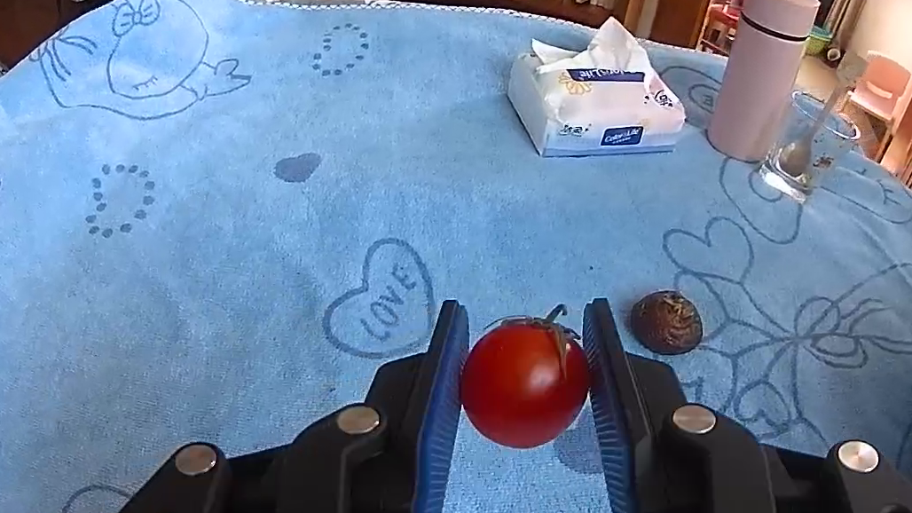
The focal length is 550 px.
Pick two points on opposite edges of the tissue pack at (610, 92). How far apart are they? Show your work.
Actual size ≈ 12.6 cm
Endpoints: (518, 119), (661, 78)
Size in the image = √((661 - 518)² + (119 - 78)²) = 149 px
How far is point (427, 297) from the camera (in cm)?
28.6
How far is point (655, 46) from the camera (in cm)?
57.8
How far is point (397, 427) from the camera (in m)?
0.078
